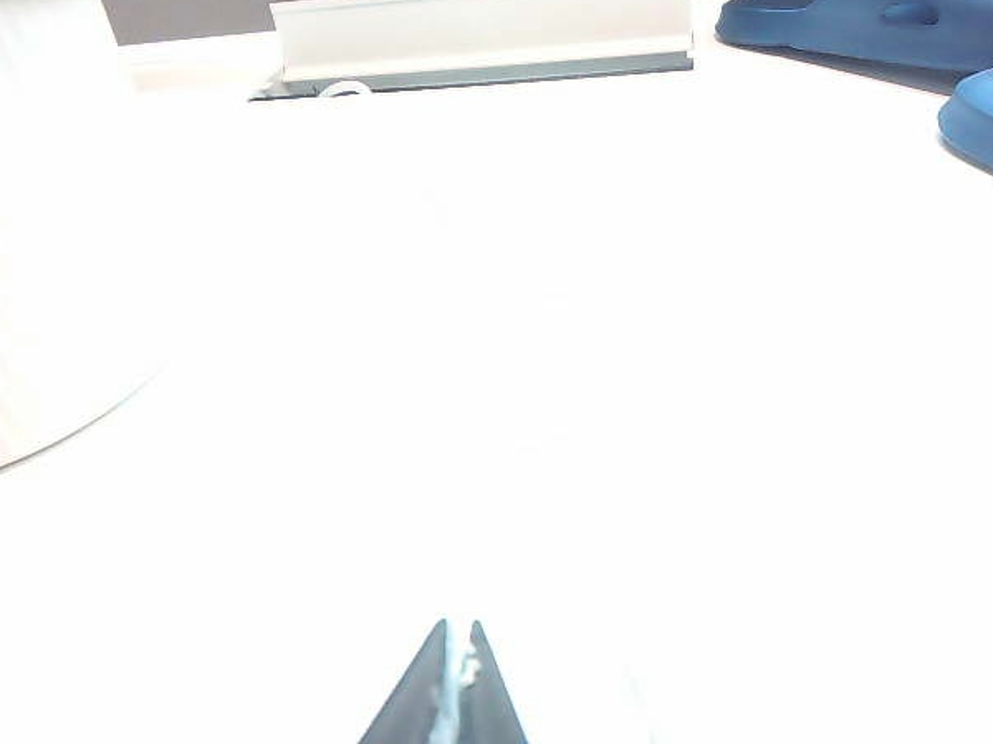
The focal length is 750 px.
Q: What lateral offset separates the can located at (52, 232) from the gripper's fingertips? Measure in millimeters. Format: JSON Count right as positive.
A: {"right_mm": -171}
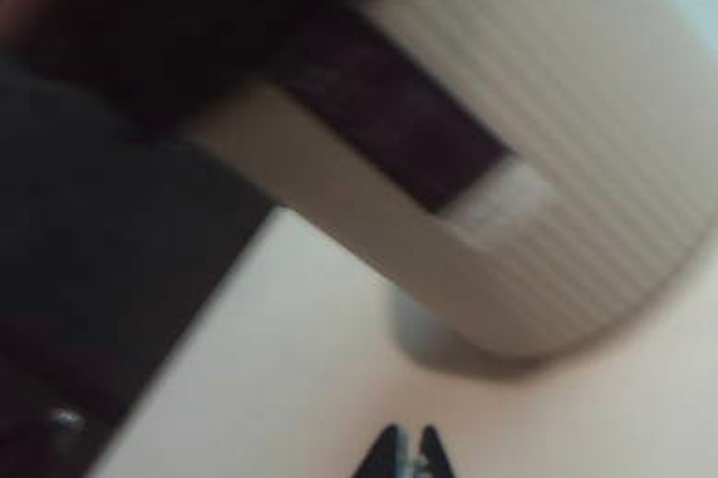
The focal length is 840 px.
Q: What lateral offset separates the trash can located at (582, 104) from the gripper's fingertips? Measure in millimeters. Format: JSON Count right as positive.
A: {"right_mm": 43}
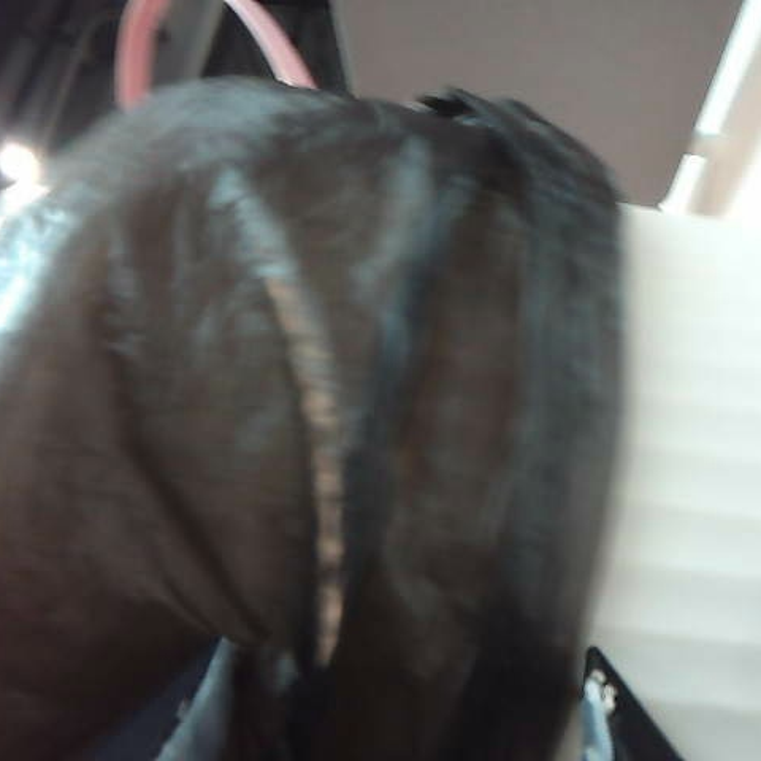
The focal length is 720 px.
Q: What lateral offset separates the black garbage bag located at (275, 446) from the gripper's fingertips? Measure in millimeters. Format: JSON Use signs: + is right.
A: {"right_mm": -18}
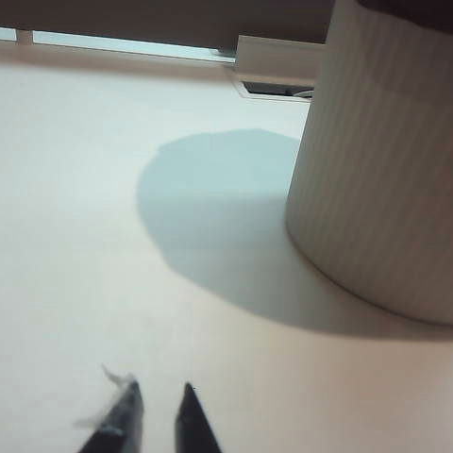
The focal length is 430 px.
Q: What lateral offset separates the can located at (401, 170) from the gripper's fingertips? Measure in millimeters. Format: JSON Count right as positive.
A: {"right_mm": 119}
